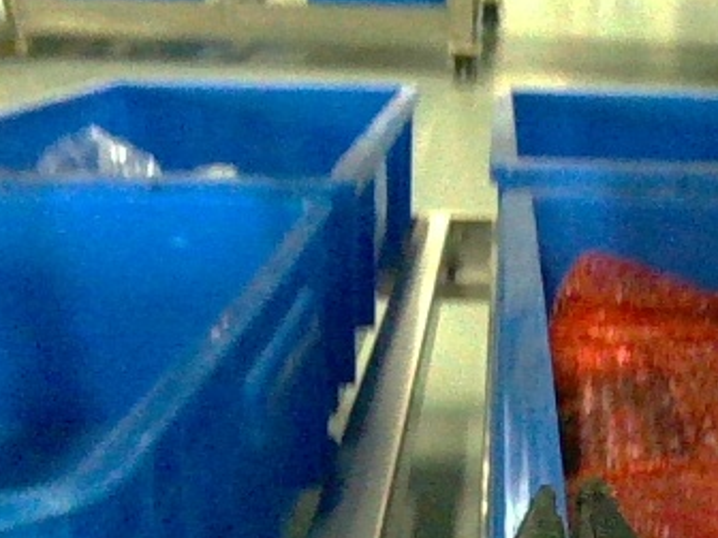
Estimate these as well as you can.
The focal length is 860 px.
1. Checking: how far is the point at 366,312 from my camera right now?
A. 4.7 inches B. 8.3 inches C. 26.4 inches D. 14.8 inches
C. 26.4 inches
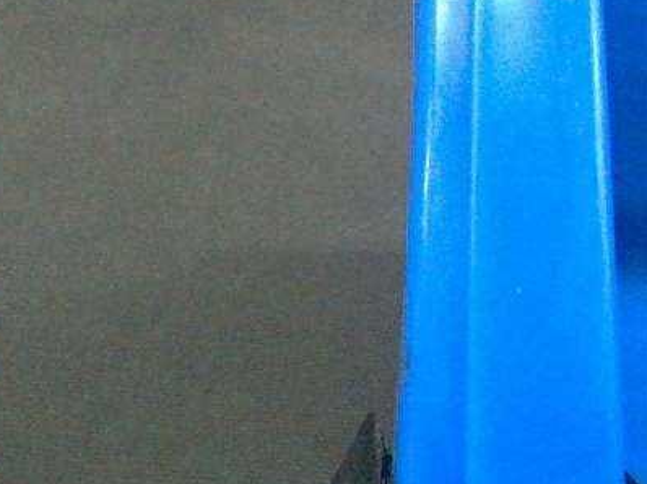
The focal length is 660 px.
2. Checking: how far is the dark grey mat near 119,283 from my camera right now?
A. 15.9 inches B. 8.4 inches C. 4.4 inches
A. 15.9 inches
